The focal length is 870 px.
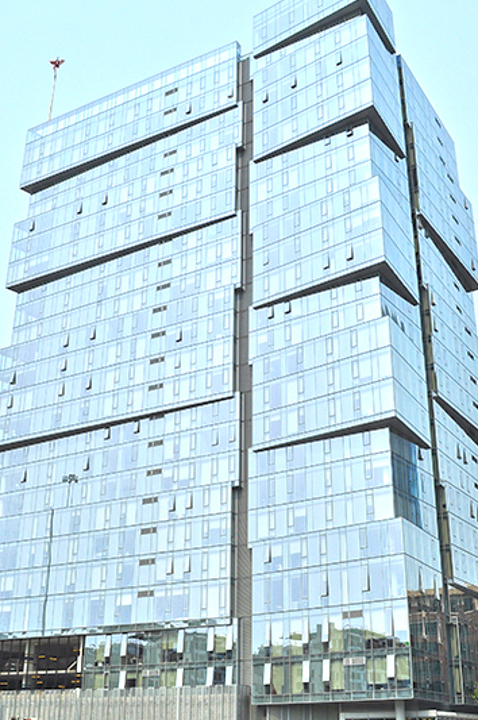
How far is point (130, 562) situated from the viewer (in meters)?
75.3

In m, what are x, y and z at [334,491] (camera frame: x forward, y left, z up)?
(66.73, -7.34, -10.10)

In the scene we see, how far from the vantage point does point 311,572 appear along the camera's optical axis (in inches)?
2589

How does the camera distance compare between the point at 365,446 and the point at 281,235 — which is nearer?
the point at 365,446

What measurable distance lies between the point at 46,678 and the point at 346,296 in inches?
1680

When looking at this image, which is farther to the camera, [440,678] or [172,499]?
[172,499]

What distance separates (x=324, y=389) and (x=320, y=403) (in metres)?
1.14

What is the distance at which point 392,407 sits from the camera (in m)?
65.1

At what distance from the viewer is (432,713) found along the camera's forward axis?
203 ft

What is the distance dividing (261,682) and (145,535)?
55.2ft

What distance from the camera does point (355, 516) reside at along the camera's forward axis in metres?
64.8

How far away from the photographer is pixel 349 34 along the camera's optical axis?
264 ft

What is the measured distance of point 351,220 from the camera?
241 feet

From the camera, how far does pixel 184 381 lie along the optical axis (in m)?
78.7

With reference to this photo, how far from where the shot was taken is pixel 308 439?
231 feet

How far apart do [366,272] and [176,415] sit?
69.3ft

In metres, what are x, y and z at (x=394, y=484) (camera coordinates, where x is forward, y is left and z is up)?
(64.28, -11.58, -9.24)

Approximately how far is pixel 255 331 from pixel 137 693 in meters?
31.7

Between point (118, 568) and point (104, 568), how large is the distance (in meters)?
1.47

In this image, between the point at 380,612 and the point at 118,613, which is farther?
the point at 118,613

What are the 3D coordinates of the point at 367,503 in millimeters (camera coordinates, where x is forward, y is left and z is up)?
(64607, -9633, -10700)
